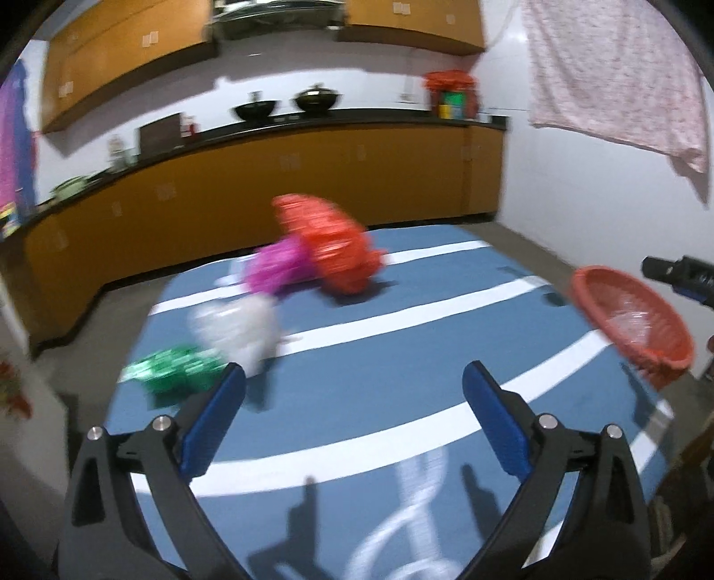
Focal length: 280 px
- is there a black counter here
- yes
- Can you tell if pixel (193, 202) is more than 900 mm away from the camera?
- yes
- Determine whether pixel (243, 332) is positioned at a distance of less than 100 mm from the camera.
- no
